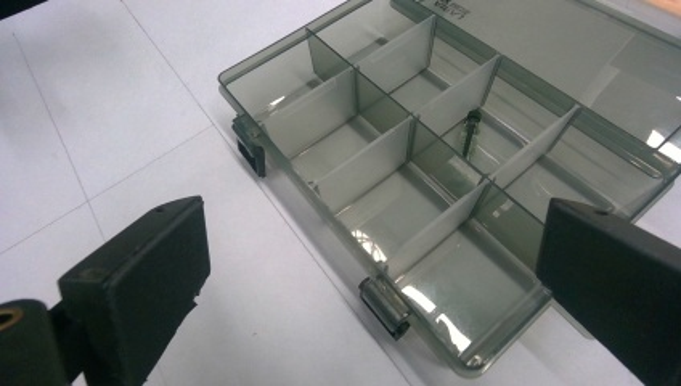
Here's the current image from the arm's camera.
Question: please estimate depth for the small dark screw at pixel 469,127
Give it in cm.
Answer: 20.8 cm

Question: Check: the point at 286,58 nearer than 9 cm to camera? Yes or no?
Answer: no

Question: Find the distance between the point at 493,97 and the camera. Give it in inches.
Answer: 8.9 in

